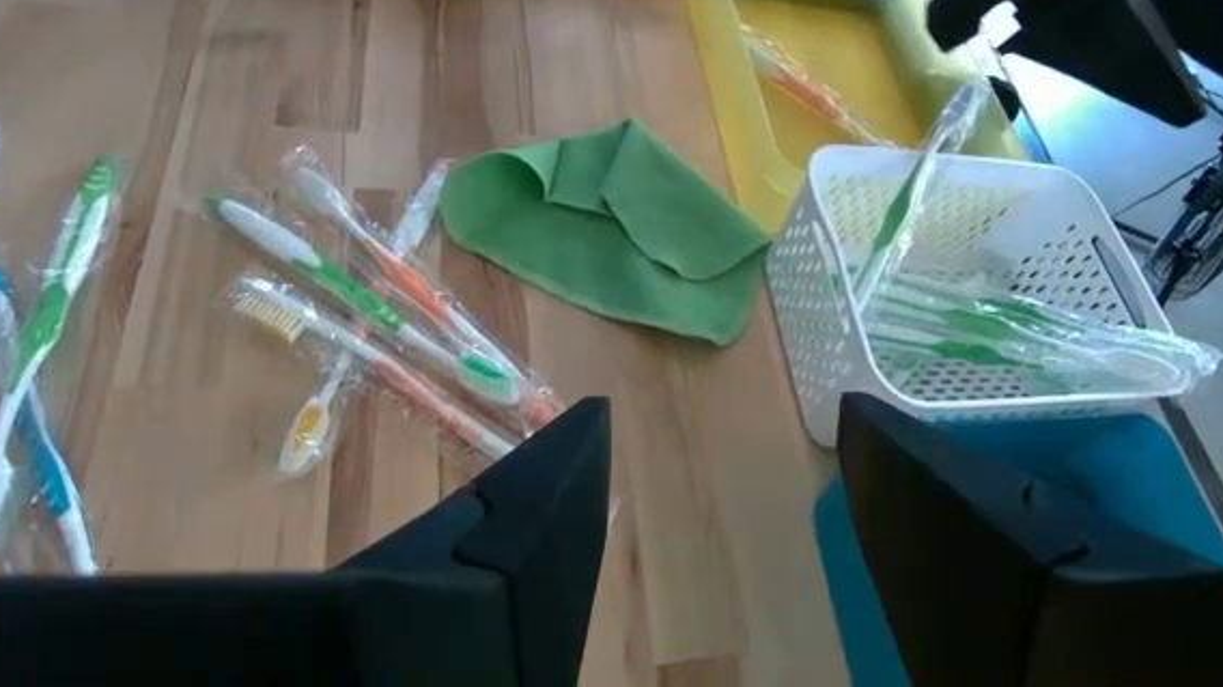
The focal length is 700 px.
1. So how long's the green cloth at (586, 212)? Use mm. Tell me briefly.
close to 172 millimeters
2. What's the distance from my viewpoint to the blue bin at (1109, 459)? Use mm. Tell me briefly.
374 millimeters.
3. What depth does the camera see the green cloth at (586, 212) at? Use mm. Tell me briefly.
401 millimeters or so.
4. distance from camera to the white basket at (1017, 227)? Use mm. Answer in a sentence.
That's 444 millimeters.
